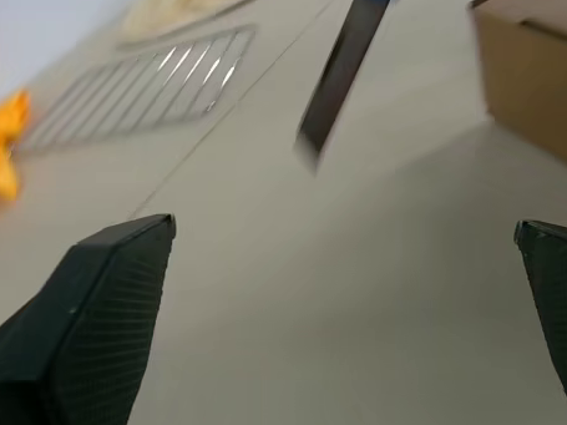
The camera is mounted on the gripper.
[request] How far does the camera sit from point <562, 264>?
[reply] About 82 millimetres from the camera.
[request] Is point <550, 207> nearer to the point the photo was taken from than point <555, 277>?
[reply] no
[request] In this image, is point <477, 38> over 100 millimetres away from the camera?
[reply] yes
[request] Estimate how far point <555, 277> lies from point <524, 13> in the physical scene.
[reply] Straight line: 151 millimetres.
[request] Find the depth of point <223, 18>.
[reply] It's roughly 541 millimetres from the lens.
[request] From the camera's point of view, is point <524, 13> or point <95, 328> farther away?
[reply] Point <524, 13>, it's more distant.
